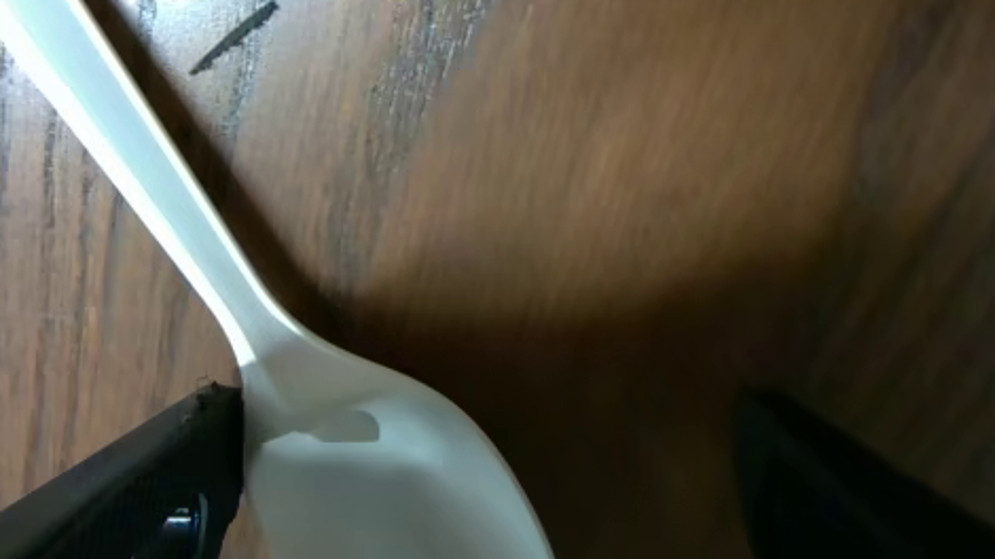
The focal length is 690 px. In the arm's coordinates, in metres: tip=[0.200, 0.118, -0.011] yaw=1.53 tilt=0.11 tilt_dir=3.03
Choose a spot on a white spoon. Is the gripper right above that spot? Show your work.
White spoon: at (380, 479)
Where the gripper would land: (474, 423)
Gap right in the picture: about -0.014 m
Gap up in the picture: about -0.011 m
Picture right, in the arm's axes = (cos(yaw), sin(yaw)) = (cos(1.53), sin(1.53)) = (0.041, 0.999)
Picture up, in the arm's axes = (-sin(yaw), cos(yaw)) = (-0.999, 0.041)
Move = gap right * picture right + gap up * picture up = -0.014 * (0.041, 0.999) + (-0.011) * (-0.999, 0.041) = (0.010, -0.014) m
New position = tip + move = (0.200, 0.118) + (0.010, -0.014) = (0.210, 0.104) m
Length of the move = sqrt(0.010^2 + (-0.014)^2) = 0.017 m
Lined up (within 0.02 m)? 0.017 < 0.02, so yes
